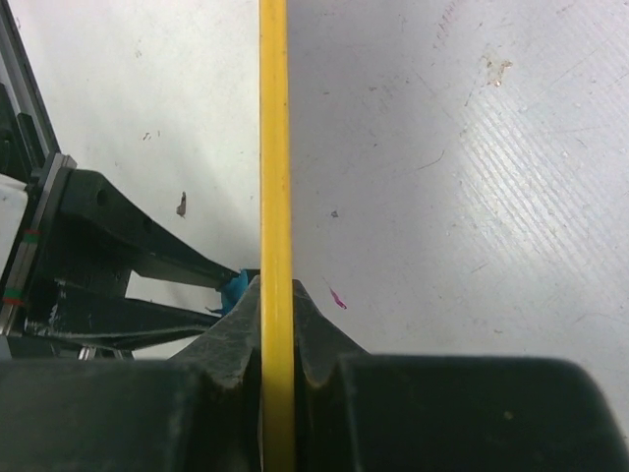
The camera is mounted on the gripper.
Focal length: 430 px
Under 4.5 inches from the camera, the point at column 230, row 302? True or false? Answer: False
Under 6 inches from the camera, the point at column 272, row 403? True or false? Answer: True
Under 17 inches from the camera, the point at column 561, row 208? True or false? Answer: True
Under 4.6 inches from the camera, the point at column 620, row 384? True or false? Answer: False
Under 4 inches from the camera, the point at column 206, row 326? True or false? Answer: False
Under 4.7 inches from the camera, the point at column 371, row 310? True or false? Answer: False
